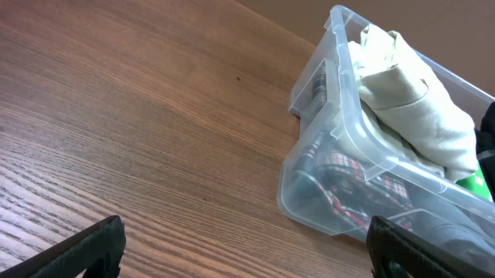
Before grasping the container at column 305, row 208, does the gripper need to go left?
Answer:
No.
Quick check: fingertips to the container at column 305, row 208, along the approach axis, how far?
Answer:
Around 12.6 cm forward.
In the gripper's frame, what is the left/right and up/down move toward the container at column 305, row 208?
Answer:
Move the gripper 5.8 cm right and 10.1 cm down.
